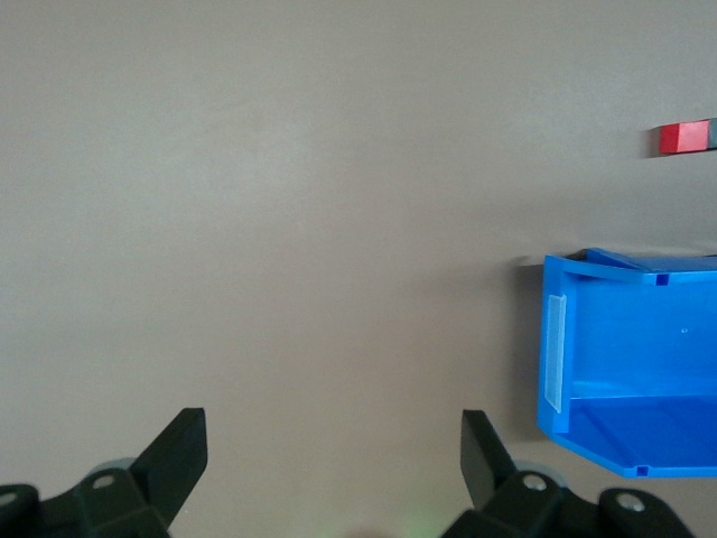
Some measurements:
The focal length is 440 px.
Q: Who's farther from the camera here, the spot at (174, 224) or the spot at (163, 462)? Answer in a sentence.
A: That would be the spot at (174, 224).
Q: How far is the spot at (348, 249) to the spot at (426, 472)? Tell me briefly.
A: Estimated: 35.6 centimetres.
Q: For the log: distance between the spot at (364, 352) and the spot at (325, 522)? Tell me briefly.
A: About 29.2 centimetres apart.
